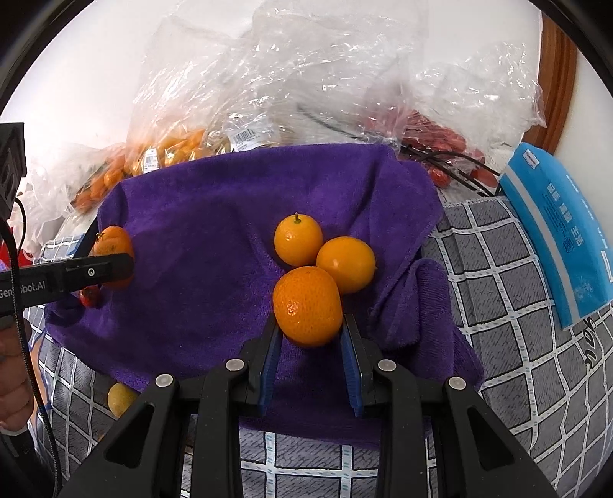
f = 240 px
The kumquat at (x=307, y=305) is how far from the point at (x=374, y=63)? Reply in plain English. That's roughly 179mm.
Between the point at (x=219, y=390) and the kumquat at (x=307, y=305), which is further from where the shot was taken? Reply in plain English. The kumquat at (x=307, y=305) is further.
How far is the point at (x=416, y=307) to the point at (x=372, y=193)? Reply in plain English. Estimated: 102mm.
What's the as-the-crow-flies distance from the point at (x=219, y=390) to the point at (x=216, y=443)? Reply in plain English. It's about 21mm.
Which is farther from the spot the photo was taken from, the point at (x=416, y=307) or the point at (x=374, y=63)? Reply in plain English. the point at (x=374, y=63)
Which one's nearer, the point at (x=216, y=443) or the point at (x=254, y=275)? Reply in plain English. the point at (x=216, y=443)
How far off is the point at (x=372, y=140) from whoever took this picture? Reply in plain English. Depth: 198mm.
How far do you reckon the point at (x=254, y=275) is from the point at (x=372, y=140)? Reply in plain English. Best guess: 162mm.
